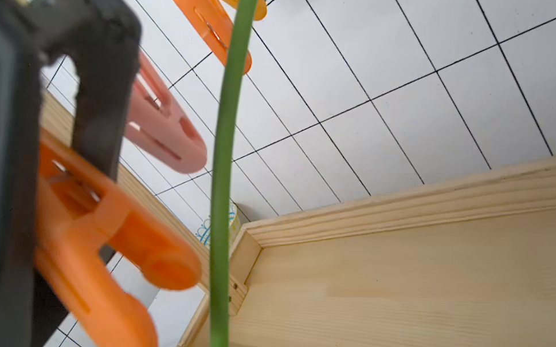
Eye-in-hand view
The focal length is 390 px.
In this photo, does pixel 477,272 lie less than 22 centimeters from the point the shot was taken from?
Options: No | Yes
No
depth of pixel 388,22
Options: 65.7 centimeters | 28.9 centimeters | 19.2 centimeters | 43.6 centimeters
43.6 centimeters
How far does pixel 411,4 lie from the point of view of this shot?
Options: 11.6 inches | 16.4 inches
16.4 inches
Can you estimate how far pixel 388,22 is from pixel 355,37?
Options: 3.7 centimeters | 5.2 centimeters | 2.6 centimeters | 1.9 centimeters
3.7 centimeters
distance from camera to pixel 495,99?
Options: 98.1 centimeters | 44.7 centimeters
44.7 centimeters
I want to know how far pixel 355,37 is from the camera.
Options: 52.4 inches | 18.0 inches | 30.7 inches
18.0 inches
